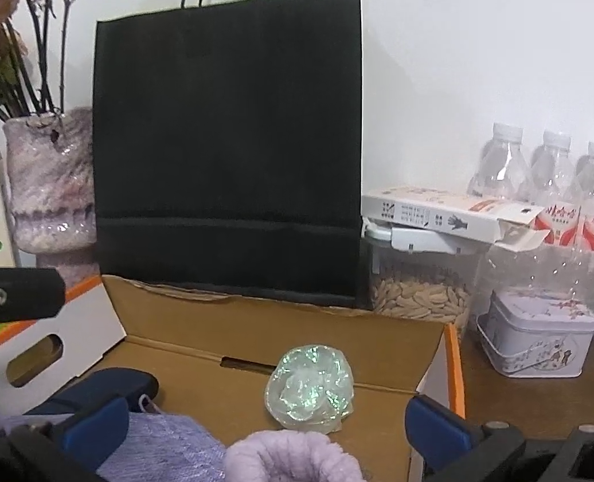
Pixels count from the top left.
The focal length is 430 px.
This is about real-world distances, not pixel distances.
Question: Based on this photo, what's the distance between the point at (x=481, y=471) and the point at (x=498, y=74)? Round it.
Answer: About 46cm, straight-line.

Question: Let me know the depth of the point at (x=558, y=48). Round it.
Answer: About 39cm from the camera.

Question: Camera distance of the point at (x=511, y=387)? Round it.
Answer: 34cm, roughly.

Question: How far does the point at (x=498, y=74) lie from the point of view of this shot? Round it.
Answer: Roughly 41cm.

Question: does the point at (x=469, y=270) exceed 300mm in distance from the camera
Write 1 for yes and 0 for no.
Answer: 1

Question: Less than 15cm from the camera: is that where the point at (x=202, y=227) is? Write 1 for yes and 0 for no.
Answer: 0

